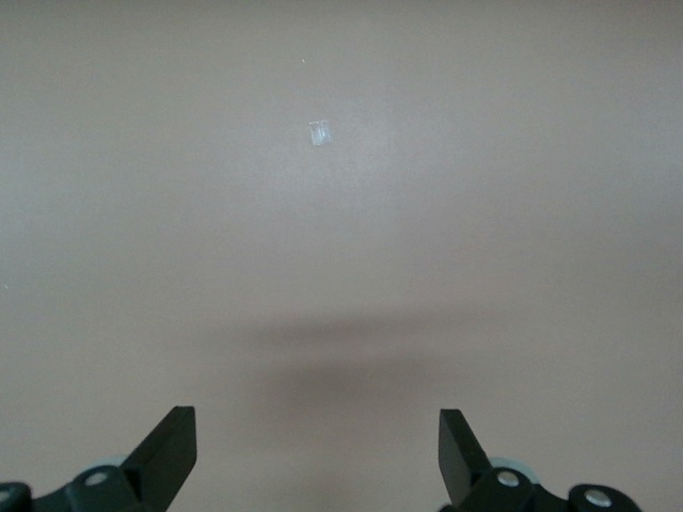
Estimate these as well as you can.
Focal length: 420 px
1. Distance, the point at [271, 490] to the point at [83, 212] (cm)? Just the number.
46.7
2. Find the distance between the point at [271, 490] and the camera. Give it in cm. Just the number.
59.3
3. Tell me the distance between the camera and the point at [33, 329]. Give it in cm. Just the number.
57.1
4. distance from camera to the point at [83, 212] (cm)? Just the number.
55.1
5. Judging from the image, how far is the point at [128, 446] from the point at [388, 221] (cm)? Just the number.
48.8
